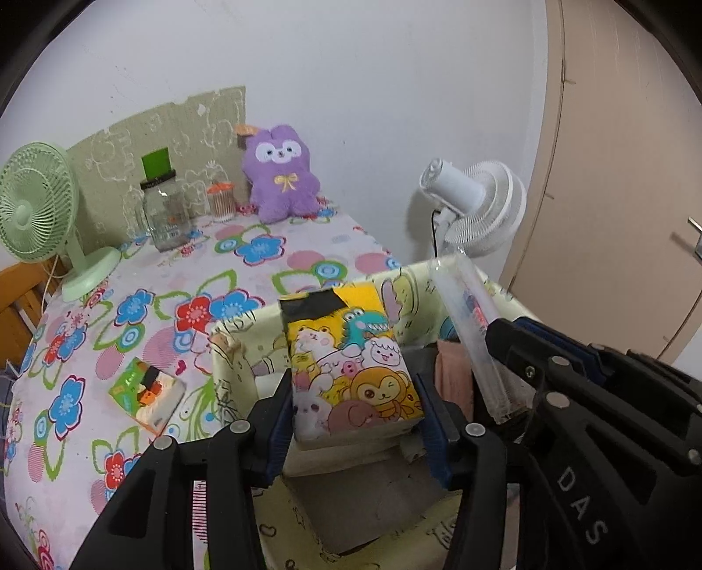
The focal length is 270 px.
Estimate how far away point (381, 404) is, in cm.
9.6
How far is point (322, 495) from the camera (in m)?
0.155
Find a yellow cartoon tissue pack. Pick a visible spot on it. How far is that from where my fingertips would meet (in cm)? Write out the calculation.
Where the fingertips would meet: pixel (353, 377), depth: about 13.1 cm
Yellow cartoon tissue pack: pixel (354, 390), depth: about 9.9 cm
Ahead = object depth - fingertip depth = 9.9 - 13.1 = -3.2 cm
Right of the fingertips: about 0.1 cm
Down from the fingertips: about -0.3 cm
Distance = sqrt(ahead^2 + right^2 + down^2) = sqrt((-3.2)^2 + 0.1^2 + (-0.3)^2) = 3.2 cm
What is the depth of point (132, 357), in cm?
23.6
